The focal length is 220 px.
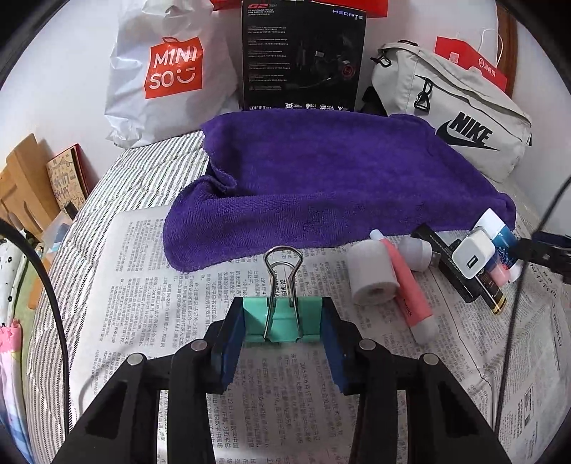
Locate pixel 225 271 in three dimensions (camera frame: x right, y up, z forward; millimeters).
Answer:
(-37, -15, 142)

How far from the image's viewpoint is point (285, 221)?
5.40 inches

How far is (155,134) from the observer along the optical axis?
0.898 feet

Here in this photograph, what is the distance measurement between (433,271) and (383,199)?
71mm

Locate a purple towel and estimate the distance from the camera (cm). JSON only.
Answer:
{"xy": [321, 178], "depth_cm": 20.3}

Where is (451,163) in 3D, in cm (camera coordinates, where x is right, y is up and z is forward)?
(24.9, 12.4, 23.2)

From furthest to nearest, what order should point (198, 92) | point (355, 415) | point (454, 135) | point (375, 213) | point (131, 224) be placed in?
point (454, 135) → point (198, 92) → point (131, 224) → point (375, 213) → point (355, 415)

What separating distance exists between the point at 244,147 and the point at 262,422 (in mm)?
260

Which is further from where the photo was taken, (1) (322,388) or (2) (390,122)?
(2) (390,122)

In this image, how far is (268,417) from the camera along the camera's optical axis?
0.276 ft

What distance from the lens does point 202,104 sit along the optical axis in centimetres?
26.4

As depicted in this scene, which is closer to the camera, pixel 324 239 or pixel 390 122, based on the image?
pixel 324 239

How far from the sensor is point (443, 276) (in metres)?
0.138

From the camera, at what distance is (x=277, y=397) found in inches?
3.62

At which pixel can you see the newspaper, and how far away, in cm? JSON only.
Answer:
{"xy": [142, 303], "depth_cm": 12.1}

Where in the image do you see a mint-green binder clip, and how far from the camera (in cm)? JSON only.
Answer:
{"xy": [306, 317], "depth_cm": 10.9}

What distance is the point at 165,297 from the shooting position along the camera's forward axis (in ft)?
0.414

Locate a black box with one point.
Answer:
(303, 57)

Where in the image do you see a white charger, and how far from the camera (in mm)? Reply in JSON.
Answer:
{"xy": [470, 255], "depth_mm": 116}

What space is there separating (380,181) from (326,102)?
23.8 cm

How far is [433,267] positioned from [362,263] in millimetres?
70

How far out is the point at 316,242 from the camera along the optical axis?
5.91 inches

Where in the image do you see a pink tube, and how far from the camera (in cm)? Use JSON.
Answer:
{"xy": [407, 289], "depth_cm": 11.7}
